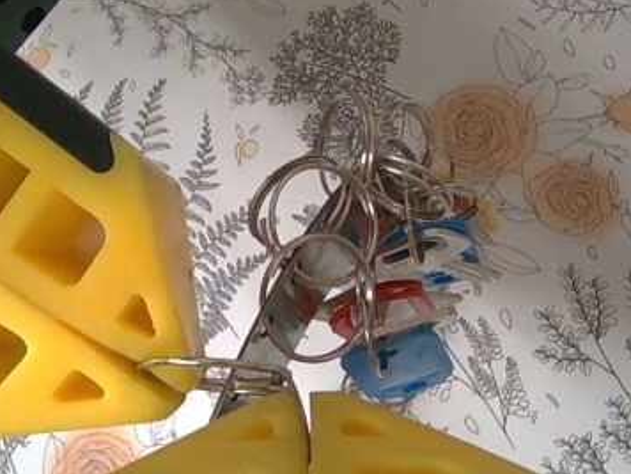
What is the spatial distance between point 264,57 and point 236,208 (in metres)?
0.07

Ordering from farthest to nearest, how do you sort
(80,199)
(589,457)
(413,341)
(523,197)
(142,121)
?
(142,121) > (523,197) > (589,457) > (413,341) > (80,199)

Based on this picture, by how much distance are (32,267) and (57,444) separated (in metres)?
0.20

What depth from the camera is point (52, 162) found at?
0.09 metres

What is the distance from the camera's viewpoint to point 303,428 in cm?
8.2

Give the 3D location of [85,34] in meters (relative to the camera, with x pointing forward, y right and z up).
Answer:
(0.322, -0.110, 0.097)

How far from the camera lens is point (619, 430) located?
8.88 inches

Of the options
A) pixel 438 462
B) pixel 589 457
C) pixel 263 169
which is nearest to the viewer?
pixel 438 462

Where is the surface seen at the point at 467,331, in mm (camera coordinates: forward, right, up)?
(244, 52, -32)

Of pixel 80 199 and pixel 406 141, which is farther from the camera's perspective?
pixel 406 141

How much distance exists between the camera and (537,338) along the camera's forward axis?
238 millimetres

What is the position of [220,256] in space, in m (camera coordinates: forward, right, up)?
(0.275, -0.038, -0.007)

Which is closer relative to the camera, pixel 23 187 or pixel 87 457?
pixel 23 187

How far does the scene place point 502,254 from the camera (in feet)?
0.81

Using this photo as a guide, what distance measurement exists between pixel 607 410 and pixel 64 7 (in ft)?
0.96

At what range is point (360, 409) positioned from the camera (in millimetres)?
86

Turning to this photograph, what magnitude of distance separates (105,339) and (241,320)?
171 mm

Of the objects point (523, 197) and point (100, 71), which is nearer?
point (523, 197)

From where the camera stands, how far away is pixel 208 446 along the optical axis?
7.7 cm

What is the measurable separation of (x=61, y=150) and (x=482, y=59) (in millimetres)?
208

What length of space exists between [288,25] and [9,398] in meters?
0.23

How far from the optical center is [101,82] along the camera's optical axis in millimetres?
312

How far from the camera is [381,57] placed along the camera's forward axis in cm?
27.8
